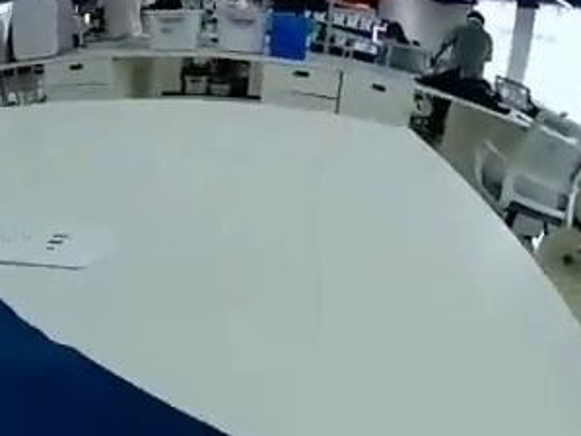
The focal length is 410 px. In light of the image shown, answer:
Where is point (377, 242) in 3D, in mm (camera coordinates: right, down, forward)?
(81, 20, 372)

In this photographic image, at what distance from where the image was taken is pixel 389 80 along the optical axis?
2.08 metres

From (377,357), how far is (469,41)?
14.994 feet

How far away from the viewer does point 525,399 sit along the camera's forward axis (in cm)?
22.5

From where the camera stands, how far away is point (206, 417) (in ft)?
0.59

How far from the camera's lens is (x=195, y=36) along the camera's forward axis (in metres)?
1.98

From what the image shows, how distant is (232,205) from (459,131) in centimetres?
282.5

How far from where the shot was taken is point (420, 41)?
5.27 metres

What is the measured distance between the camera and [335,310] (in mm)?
273

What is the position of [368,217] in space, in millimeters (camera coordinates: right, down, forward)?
(80, -3, 417)

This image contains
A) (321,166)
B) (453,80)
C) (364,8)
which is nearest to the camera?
(321,166)

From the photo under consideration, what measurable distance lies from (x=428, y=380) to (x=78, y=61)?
2231 mm

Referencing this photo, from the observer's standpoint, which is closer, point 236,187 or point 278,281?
point 278,281

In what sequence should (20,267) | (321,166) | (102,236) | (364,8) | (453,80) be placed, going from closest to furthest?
1. (20,267)
2. (102,236)
3. (321,166)
4. (453,80)
5. (364,8)

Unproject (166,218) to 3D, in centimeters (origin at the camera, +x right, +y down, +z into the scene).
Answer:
(-10.9, -0.1, 35.3)

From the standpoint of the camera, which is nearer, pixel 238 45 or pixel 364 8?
pixel 238 45

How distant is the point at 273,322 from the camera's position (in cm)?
25.2

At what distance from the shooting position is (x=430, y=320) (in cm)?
28.2

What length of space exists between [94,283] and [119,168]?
9.04 inches

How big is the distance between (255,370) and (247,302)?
0.06m

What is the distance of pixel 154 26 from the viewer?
6.295 ft

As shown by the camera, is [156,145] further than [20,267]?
Yes

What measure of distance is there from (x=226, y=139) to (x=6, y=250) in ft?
1.19
